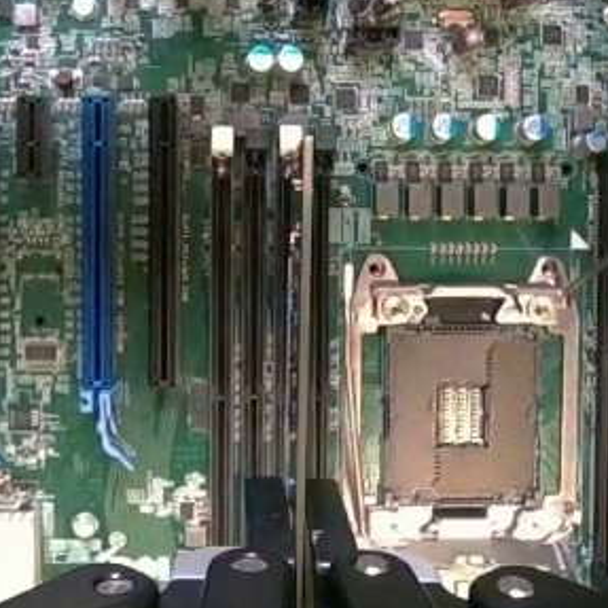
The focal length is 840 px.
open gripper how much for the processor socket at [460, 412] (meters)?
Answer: 0.078 m
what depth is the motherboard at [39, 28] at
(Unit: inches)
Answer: 10.4 in
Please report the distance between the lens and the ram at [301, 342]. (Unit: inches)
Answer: 10.1 in
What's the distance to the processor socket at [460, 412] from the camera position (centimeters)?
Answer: 27.0 cm
